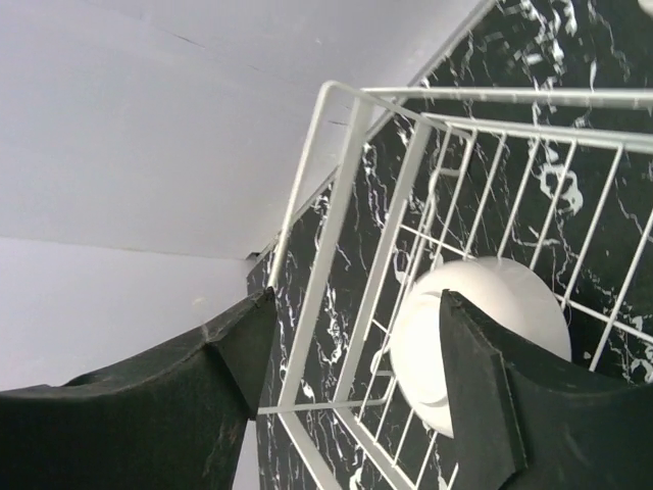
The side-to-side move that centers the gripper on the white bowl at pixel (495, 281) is 66 mm right.
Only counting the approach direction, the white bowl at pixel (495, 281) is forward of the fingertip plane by 44 mm.
